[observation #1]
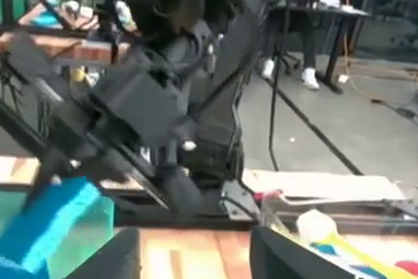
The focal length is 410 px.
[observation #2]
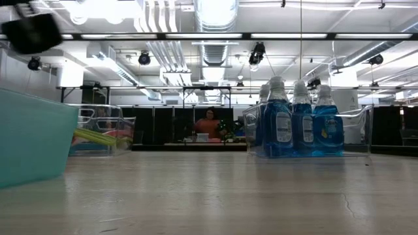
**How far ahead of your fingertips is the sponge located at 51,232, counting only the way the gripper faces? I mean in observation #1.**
159 mm

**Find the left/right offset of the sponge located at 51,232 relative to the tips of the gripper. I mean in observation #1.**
left by 89 mm

